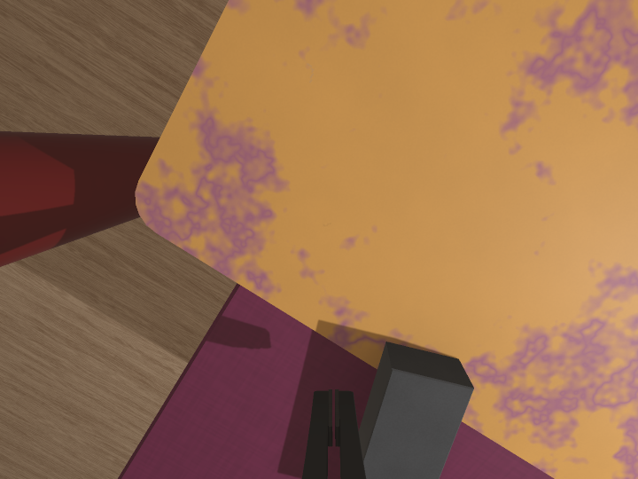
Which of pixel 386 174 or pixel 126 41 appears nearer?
pixel 386 174

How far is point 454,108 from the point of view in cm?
15.4

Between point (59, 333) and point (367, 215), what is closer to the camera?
point (367, 215)

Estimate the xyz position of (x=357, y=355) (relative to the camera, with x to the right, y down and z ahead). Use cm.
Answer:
(1.9, 5.7, 18.4)

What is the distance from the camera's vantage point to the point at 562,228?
0.163 m

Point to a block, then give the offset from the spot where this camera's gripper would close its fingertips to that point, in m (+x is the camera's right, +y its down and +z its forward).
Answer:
(413, 413), offset (0.035, 0.008, 0.002)

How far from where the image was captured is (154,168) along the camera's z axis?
16.8 cm

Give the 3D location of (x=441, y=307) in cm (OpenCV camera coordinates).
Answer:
(5.7, 3.2, 17.5)

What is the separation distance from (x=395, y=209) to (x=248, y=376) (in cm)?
11.2

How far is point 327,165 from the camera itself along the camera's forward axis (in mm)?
163

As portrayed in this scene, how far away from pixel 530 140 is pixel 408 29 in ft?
0.219

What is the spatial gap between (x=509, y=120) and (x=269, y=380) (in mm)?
163

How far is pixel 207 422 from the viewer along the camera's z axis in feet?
0.660

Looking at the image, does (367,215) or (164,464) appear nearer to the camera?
(367,215)

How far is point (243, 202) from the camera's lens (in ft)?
0.555

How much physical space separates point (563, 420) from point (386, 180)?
14.8 cm

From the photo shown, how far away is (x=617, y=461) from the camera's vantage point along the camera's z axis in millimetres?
189

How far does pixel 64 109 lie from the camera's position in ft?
2.571
